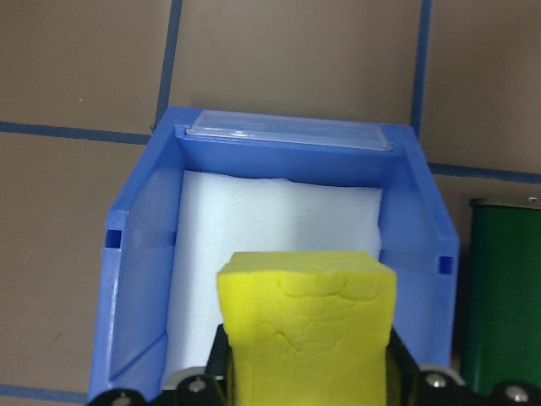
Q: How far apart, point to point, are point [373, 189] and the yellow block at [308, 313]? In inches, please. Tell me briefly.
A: I get 8.5 inches.
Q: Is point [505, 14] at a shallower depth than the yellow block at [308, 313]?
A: no
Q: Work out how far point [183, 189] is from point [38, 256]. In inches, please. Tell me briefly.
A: Roughly 6.1 inches in a straight line.
